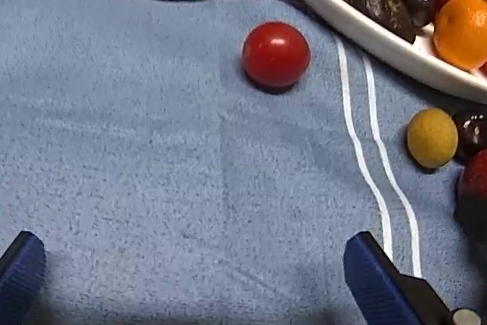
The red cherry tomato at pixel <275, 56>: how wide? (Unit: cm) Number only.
3.1
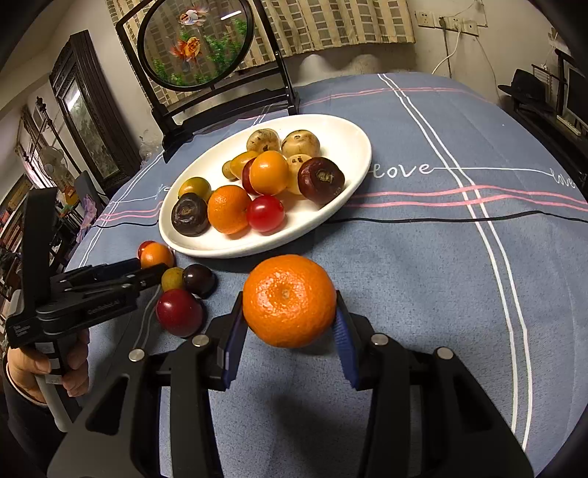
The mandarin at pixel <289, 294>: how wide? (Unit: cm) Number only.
4.3
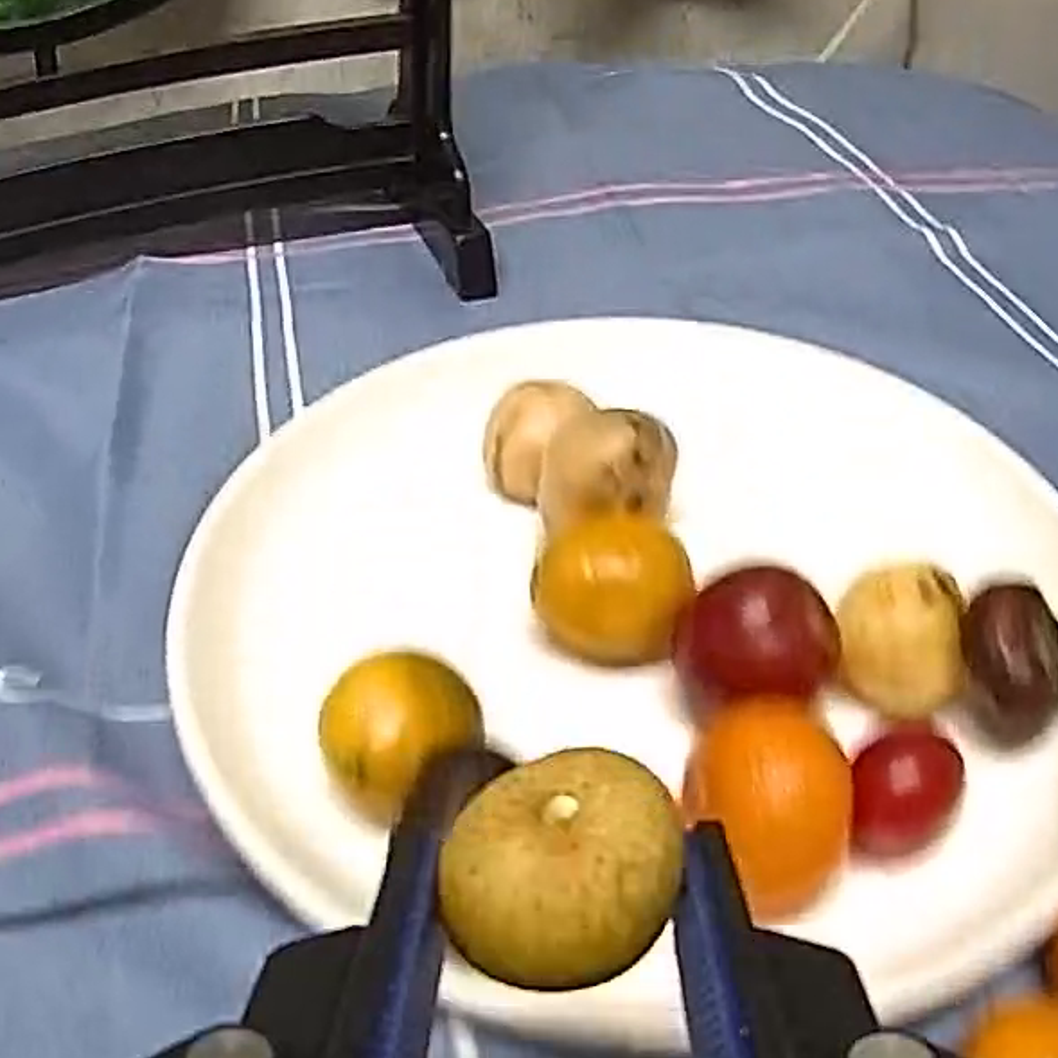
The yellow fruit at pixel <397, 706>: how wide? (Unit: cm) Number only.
3.6
